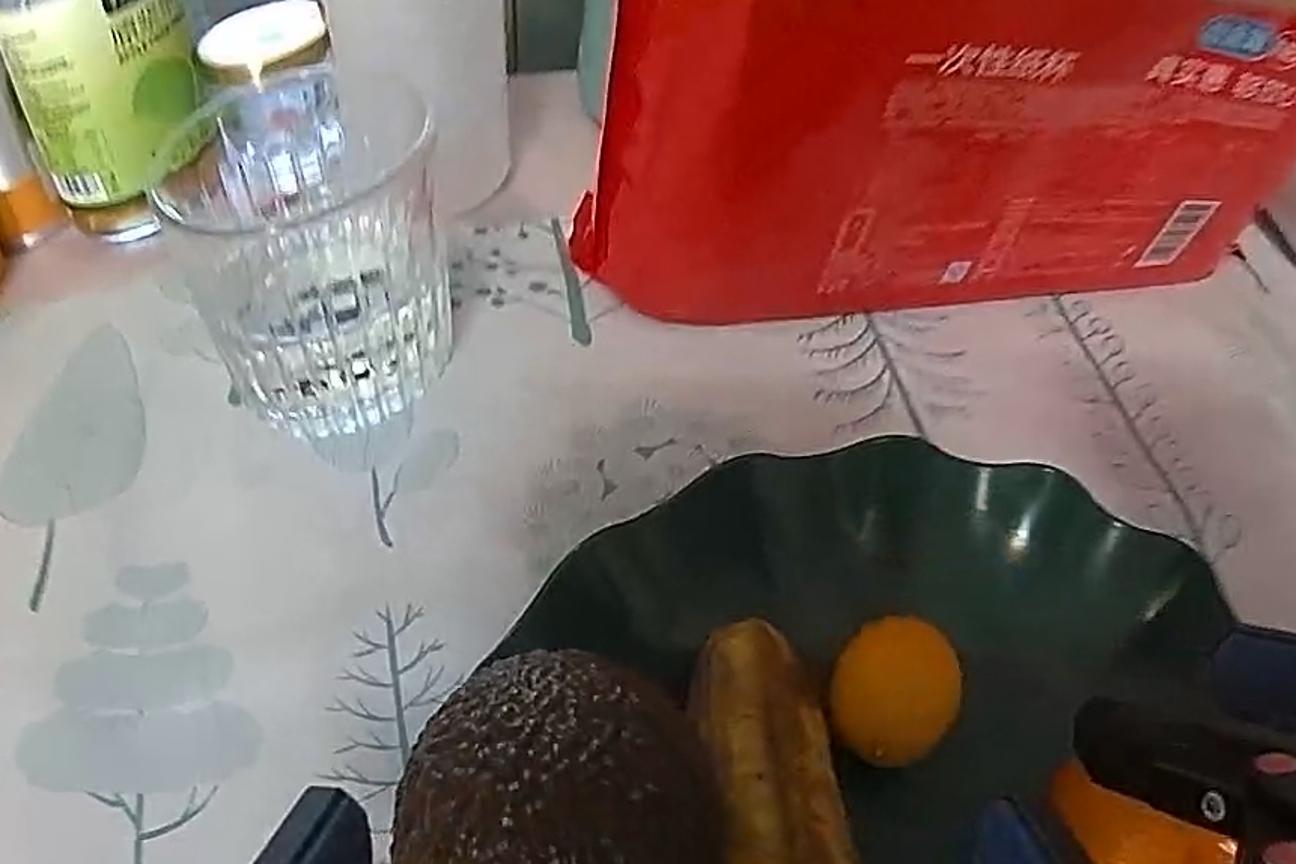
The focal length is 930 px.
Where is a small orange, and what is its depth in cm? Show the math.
Position in the image: (896, 688)
Edges: (894, 616), (894, 766)
Size in the image = 766 − 616 = 150 px
Real size ≈ 3.5 cm
Distance from the camera = focal length × real size / size in the image = 930 × 3.5 / 150 = 21.7 cm
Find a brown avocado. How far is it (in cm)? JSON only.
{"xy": [542, 828], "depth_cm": 15.0}
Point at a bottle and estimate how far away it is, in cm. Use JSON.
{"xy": [91, 51], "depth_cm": 23.9}
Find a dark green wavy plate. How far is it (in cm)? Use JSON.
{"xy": [896, 518], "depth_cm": 24.4}
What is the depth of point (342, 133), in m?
0.263
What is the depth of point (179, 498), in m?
0.255
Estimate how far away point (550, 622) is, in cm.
21.5
